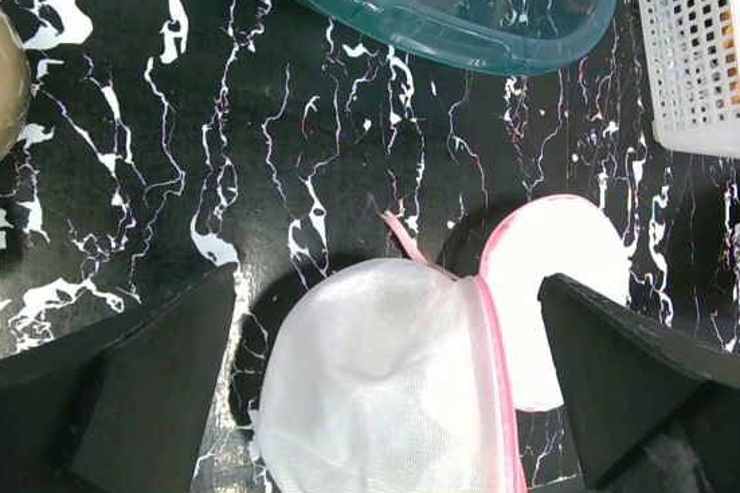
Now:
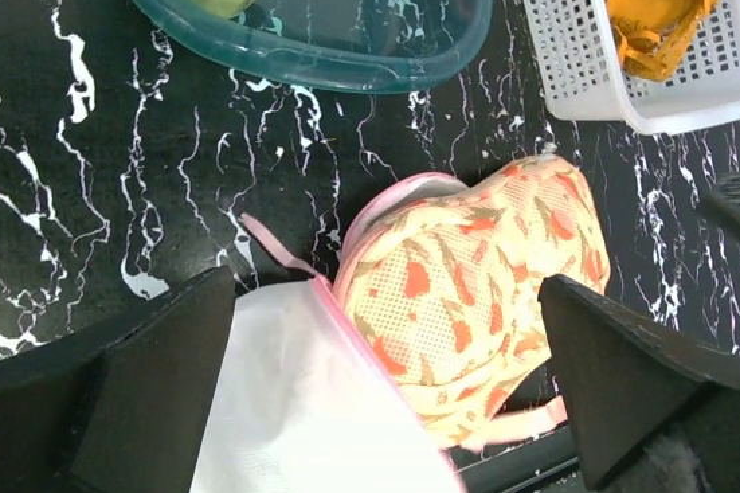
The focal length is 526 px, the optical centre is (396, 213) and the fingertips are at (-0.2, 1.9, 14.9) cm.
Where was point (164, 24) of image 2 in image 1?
out of view
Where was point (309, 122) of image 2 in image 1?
[401, 98]
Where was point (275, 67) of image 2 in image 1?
[388, 25]
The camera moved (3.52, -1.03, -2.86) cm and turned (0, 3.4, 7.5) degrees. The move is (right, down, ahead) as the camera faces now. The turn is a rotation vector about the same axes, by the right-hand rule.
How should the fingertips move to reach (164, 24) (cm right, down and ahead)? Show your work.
In image 1: out of view, so can't triangulate
Estimated depth ≈ 26.0 cm
Right of the camera = (x − centre x) × depth ÷ focal length = (164 − 396) × 26.0 ÷ 526 = -11.5 cm
Down from the camera = (y − centre y) × depth ÷ focal length = (24 − 213) × 26.0 ÷ 526 = -9.3 cm
From the fingertips = (right, down, depth) − fingertips = (-11.5, -9.3, 26.0) − (-0.2, 1.9, 14.9) = (-11.3, -11.2, 11.1) cm
Is that point where the fingertips would close? no
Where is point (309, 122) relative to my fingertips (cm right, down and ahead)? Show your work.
In image 1: (401, 98)
Lens distortion: small
With the camera's turn undone = (401, 98) rotated by (0, -3.4, -7.5) degrees = (355, 100)
Parallax in x = 355 − 309 = 46 px
Pixels from centre = 355 − 396 = -41 px
Depth = (focal length × move right − pixels from centre × move ahead) ÷ parallax = (526 × 3.52 − (-41) × (-2.86)) ÷ 46 = (1851.52 − 117.26) ÷ 46 = 1734.26 ÷ 46 = 37.7 cm
Right of the camera = (x − centre x) × depth ÷ focal length = (309 − 396) × 37.7 ÷ 526 = -6.2 cm
Down from the camera = (y − centre y) × depth ÷ focal length = (122 − 213) × 37.7 ÷ 526 = -6.5 cm
From the fingertips = (right, down, depth) − fingertips = (-6.2, -6.5, 37.7) − (-0.2, 1.9, 14.9) = (-6.0, -8.4, 22.8) cm
Is that point where the fingertips would close? no
